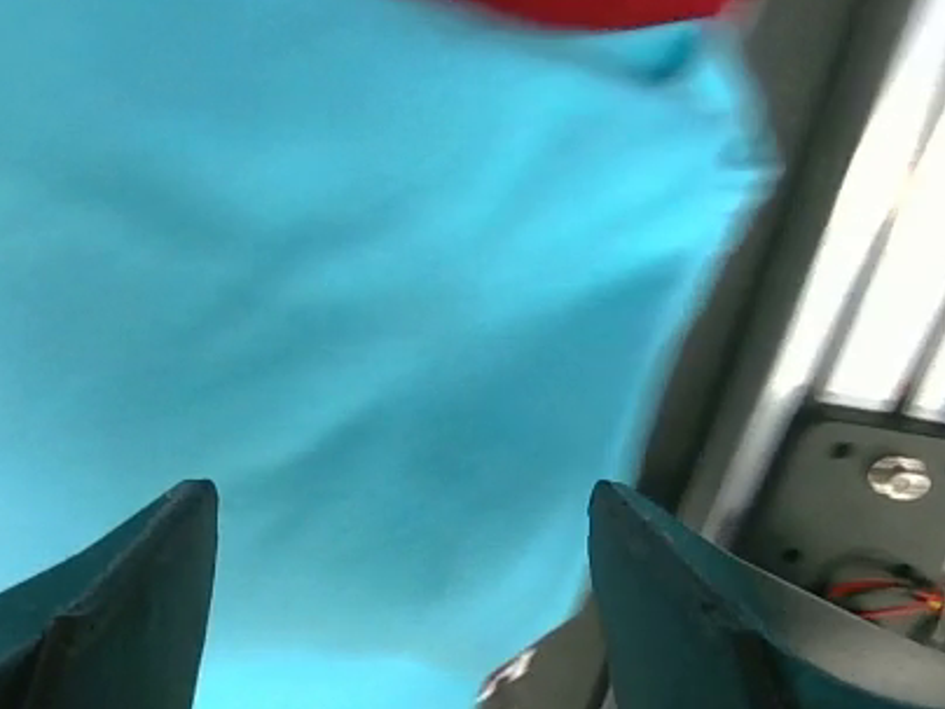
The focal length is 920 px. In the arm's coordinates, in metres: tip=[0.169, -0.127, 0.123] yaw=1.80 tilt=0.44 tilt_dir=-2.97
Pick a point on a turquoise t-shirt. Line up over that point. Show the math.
Turquoise t-shirt: pixel (87, 190)
Going straight down, the gripper lands at: (396, 359)
Error right in the picture ≈ -0.064 m
Error up in the picture ≈ 0.038 m
Picture right, in the arm's axes = (cos(yaw), sin(yaw)) = (cos(1.80), sin(1.80)) = (-0.227, 0.974)
Picture up, in the arm's axes = (-sin(yaw), cos(yaw)) = (-0.974, -0.227)
Move = error right × picture right + error up × picture up = -0.064 × (-0.227, 0.974) + 0.038 × (-0.974, -0.227) = (-0.022, -0.071) m
New position = tip + move = (0.169, -0.127) + (-0.022, -0.071) = (0.147, -0.198) m
Length of the move = √((-0.022)² + (-0.071)²) = 0.074 m
Lined up already (within 0.02 m)? 0.074 ≥ 0.02, so no
